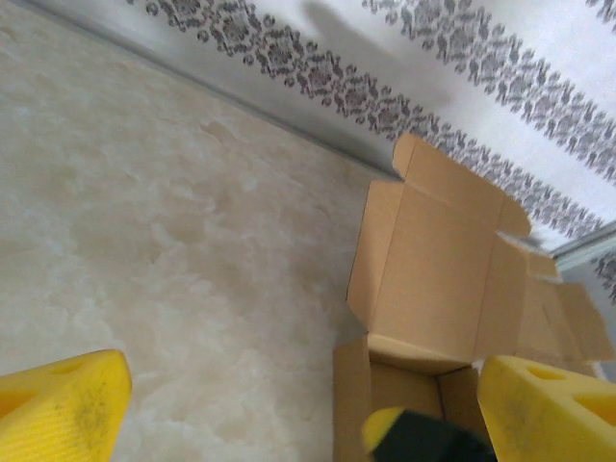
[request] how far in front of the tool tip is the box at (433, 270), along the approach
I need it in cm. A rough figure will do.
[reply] Looking down the gripper's axis, the fingertips are behind the box at (433, 270) by 25 cm.
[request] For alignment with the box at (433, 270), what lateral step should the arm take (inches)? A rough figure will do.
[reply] Measured left/right from the fingertips, the box at (433, 270) sits 5 in to the right.
